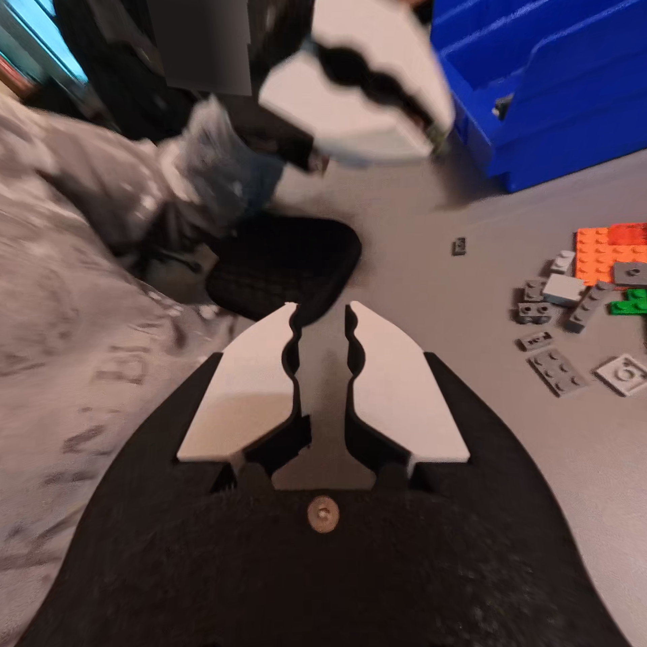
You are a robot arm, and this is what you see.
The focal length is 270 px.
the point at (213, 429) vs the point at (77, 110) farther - The point at (77, 110)
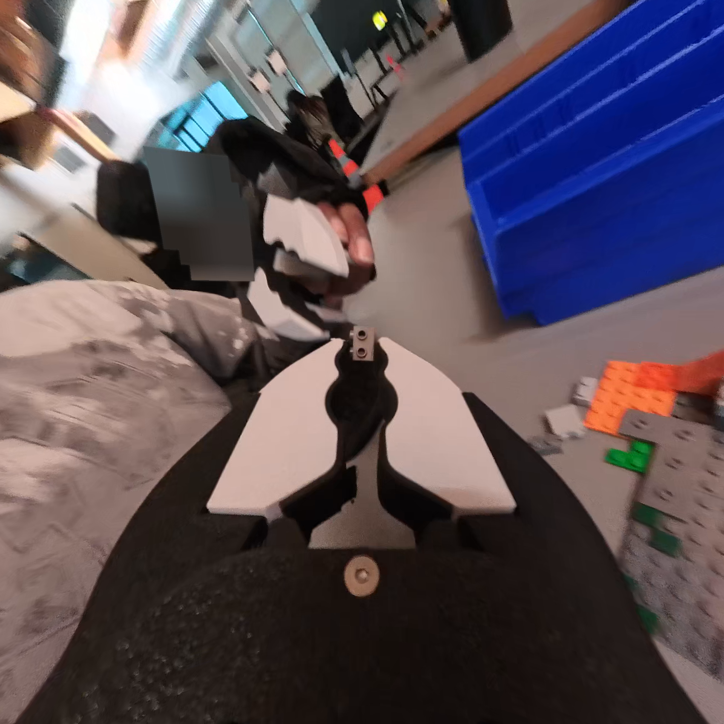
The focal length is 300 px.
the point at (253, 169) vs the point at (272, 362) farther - The point at (253, 169)
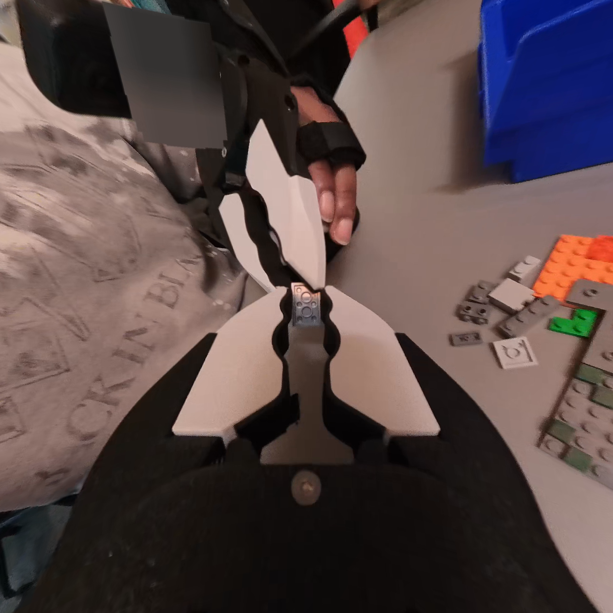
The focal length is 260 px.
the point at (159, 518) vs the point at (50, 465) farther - The point at (50, 465)
